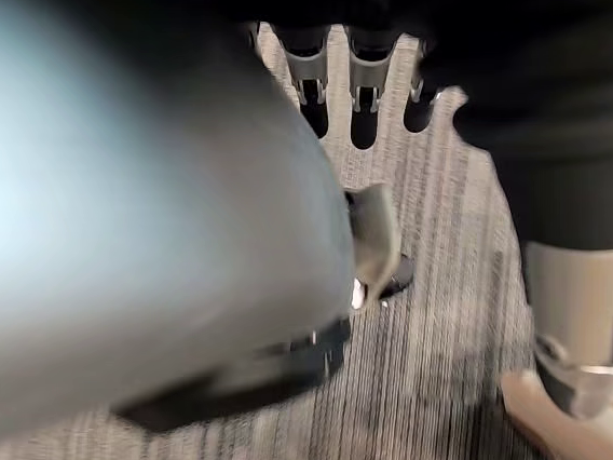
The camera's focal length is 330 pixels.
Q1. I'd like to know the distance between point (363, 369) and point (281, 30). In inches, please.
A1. Close to 19.8 inches.

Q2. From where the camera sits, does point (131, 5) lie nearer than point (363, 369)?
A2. yes

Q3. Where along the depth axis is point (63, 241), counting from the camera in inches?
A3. That's 2.9 inches.

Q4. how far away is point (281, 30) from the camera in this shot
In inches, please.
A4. Roughly 4.0 inches from the viewpoint.

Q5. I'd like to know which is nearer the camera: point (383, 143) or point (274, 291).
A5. It's point (274, 291).

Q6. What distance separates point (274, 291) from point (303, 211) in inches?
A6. Best guess: 1.1 inches.

